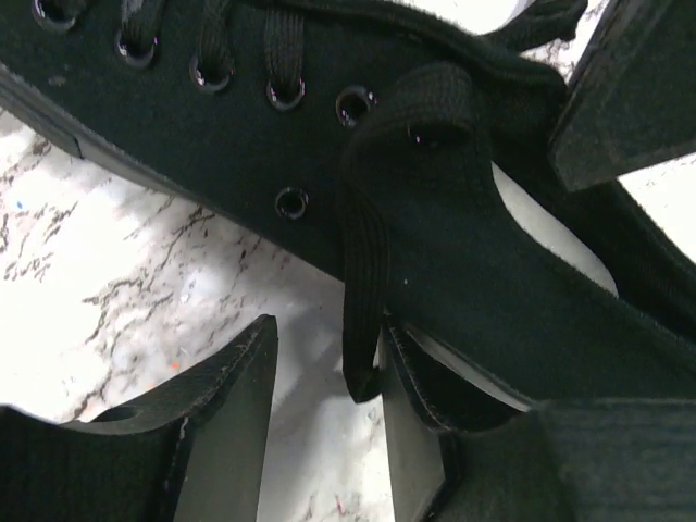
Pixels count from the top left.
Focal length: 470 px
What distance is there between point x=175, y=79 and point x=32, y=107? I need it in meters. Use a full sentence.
The Euclidean distance from point x=175, y=79 to point x=32, y=107 measures 0.036 meters.

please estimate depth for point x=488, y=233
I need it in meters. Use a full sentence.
The camera sees point x=488, y=233 at a depth of 0.111 meters.

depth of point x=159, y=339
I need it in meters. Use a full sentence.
In camera coordinates, point x=159, y=339 has a depth of 0.140 meters.

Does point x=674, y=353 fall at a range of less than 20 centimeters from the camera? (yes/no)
Yes.

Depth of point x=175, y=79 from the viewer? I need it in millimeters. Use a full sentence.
Point x=175, y=79 lies at roughly 105 millimeters from the camera.

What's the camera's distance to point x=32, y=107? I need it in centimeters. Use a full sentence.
Looking through the camera, point x=32, y=107 is about 11.0 centimeters away.

